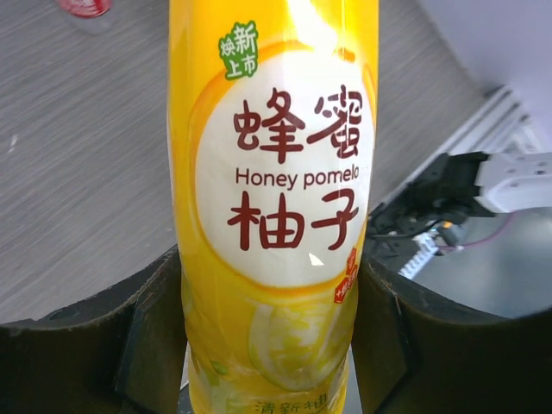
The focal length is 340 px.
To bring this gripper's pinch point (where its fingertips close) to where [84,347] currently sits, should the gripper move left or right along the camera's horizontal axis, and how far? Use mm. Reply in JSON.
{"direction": "left", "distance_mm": 31}

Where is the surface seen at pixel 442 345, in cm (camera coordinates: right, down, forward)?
(3.0, 2.4, 6.0)

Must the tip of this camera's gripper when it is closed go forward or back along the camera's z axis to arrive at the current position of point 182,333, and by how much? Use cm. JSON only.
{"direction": "back", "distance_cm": 2.8}

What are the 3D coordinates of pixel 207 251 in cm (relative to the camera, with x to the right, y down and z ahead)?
(-1.8, 1.1, 8.8)

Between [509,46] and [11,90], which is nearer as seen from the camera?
[11,90]

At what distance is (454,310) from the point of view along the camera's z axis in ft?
0.250

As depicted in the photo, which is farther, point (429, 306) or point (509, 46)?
point (509, 46)

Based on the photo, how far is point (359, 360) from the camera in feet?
0.384

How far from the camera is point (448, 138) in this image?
0.602m

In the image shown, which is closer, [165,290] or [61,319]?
[61,319]

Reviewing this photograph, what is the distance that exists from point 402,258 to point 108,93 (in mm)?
498

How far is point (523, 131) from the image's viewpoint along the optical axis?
25.76 inches

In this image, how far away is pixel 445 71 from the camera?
615mm

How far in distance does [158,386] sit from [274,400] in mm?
34

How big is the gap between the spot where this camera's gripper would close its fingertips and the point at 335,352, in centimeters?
5.8

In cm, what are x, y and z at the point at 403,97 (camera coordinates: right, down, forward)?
(21.8, -19.3, 58.2)

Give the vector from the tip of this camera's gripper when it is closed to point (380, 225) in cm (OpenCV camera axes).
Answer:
(16.8, 0.8, 38.7)

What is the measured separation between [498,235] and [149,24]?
674 mm

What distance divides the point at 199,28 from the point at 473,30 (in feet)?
2.407

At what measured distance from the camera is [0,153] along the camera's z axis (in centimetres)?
40.7

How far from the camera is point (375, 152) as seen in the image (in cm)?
55.5

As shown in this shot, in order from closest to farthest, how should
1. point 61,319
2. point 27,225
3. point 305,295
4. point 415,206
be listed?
1. point 61,319
2. point 305,295
3. point 27,225
4. point 415,206

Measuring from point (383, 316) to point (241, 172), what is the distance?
55 millimetres

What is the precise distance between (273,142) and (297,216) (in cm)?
1.9

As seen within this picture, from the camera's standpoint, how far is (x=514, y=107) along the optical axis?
653mm

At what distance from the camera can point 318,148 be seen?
0.080 metres

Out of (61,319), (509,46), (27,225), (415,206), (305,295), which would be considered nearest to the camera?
(61,319)
